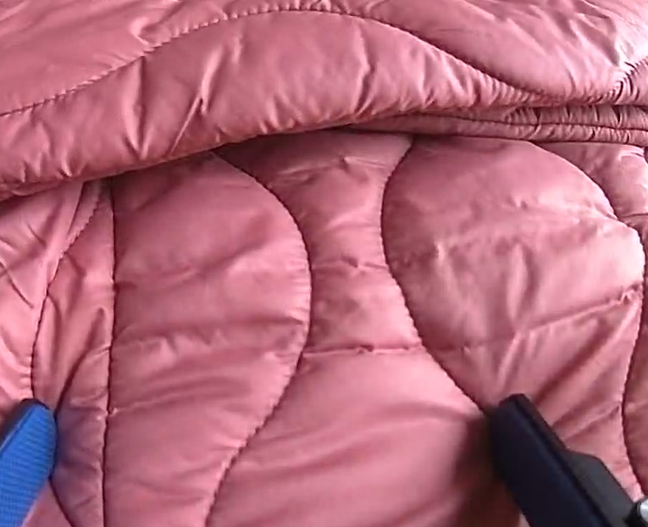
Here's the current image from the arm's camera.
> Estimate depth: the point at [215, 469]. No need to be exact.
9 cm
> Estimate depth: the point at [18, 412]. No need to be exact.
9 cm
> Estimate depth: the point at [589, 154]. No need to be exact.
16 cm
